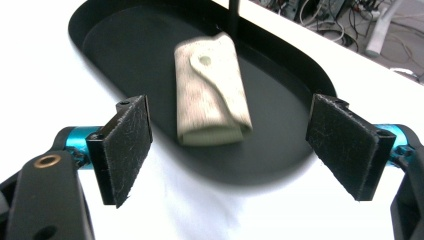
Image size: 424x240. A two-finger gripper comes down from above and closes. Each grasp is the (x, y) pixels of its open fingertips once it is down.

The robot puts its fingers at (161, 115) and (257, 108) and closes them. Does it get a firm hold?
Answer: Yes

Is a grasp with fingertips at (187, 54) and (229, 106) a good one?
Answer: No

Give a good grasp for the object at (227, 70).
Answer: [[165, 95], [249, 89]]

